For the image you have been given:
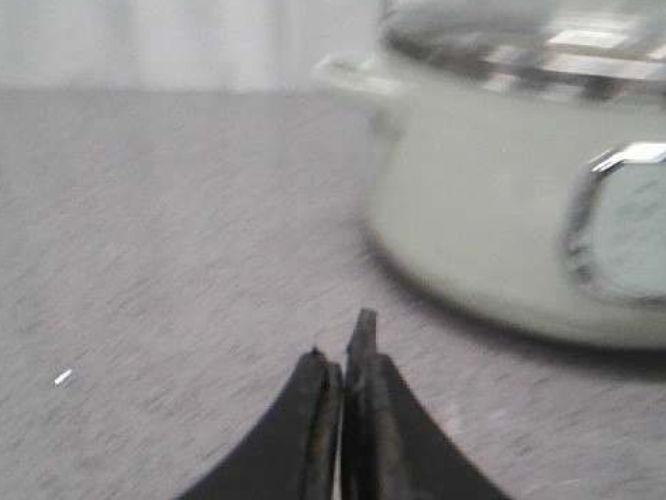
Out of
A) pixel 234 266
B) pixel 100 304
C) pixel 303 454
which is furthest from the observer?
pixel 234 266

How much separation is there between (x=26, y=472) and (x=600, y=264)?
0.801 feet

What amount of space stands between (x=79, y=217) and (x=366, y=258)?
0.197m

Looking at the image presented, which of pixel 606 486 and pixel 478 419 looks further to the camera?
pixel 478 419

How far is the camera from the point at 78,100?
724 millimetres

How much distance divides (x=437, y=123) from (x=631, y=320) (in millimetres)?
124

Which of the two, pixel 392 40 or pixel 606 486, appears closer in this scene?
pixel 606 486

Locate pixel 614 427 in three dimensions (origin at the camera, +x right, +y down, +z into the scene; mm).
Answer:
(121, 76, 295)

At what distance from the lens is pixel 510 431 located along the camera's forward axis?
0.957ft

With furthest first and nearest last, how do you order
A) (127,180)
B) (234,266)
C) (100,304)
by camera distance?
(127,180), (234,266), (100,304)

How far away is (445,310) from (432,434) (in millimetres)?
288

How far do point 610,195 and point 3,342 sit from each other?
288 millimetres

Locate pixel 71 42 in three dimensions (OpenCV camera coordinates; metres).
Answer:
(-0.277, -0.219, 0.744)

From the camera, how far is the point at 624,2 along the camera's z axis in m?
0.330

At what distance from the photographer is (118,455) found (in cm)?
27.6

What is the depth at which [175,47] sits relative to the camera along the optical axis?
2.480 ft

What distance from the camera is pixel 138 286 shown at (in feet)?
1.286

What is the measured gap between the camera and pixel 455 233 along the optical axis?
0.328 meters

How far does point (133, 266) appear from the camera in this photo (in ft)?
1.356

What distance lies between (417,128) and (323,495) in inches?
10.29

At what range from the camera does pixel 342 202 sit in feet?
1.667

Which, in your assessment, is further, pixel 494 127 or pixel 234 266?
pixel 234 266

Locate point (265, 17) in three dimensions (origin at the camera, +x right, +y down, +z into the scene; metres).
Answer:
(-0.073, -0.250, 0.746)
